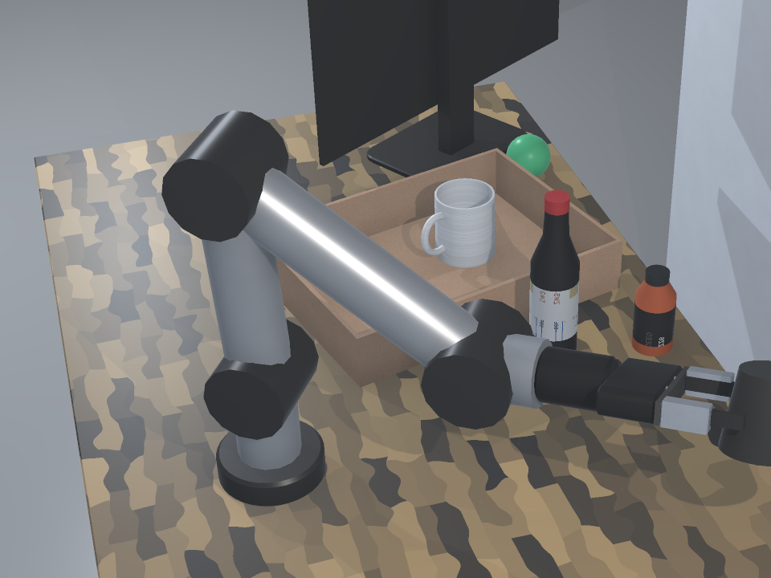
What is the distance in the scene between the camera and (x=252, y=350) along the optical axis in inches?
61.94

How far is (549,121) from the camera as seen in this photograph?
150.61 inches

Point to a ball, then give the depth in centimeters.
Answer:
(530, 153), 219.6 centimeters

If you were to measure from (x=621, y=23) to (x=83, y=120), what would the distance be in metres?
1.561

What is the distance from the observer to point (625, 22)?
4.304 m

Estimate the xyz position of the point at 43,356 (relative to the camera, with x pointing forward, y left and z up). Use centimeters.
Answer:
(307.4, 70.8, -14.1)

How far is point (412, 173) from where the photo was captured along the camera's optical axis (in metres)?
2.248

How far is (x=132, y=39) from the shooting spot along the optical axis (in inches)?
170.80

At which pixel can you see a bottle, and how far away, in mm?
[654, 313], 1830 mm

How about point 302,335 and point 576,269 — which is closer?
point 302,335

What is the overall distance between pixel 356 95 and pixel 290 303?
340 millimetres

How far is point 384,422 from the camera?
1.782 metres

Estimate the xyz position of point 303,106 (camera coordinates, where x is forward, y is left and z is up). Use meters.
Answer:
(3.950, 0.217, 0.486)

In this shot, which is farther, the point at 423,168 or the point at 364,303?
the point at 423,168

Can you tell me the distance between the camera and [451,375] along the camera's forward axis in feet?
4.947

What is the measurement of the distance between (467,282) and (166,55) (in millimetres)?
2434

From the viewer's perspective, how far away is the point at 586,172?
3.603 metres

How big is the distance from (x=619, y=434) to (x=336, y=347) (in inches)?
14.67
